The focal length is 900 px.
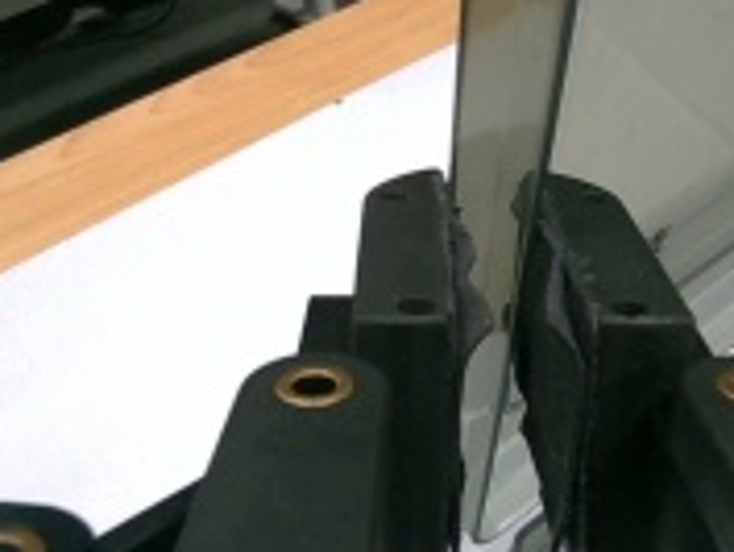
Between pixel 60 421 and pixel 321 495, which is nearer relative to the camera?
pixel 321 495

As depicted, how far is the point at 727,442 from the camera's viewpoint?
2.54 inches

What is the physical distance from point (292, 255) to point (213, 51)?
5.352 feet

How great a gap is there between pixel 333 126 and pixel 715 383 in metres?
0.252

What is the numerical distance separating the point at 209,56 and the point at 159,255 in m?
1.606

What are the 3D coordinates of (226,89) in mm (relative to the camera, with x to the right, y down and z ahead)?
(-59, -79, 387)

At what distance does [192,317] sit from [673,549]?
7.34 inches

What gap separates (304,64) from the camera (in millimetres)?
395

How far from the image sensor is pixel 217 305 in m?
0.253

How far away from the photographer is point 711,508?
0.066m

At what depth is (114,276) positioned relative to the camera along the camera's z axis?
269 mm

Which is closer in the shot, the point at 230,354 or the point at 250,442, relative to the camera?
the point at 250,442

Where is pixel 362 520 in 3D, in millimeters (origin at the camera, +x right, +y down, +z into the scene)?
(0, 16, 59)

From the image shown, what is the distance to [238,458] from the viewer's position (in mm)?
66

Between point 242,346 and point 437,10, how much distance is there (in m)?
0.236

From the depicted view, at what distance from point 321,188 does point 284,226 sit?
20 millimetres

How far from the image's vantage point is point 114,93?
1.735 metres

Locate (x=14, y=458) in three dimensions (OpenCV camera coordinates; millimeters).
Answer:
(-84, 44, 221)

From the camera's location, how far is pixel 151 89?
172.1 cm

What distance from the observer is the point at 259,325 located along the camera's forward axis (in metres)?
0.244
